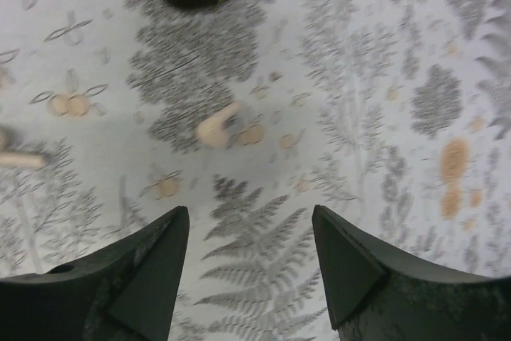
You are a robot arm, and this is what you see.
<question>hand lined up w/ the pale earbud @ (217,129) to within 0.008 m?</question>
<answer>No.</answer>
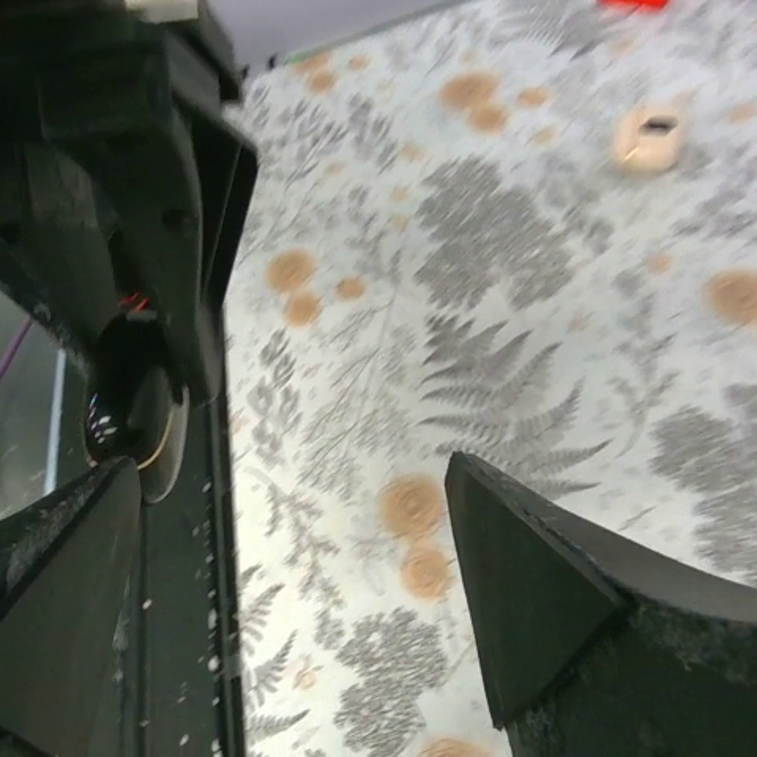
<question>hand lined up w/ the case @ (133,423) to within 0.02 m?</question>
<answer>No.</answer>
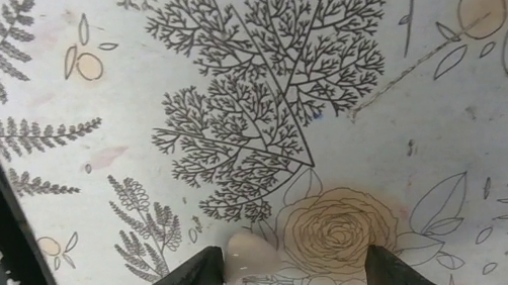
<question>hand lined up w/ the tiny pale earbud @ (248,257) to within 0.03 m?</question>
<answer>Yes.</answer>
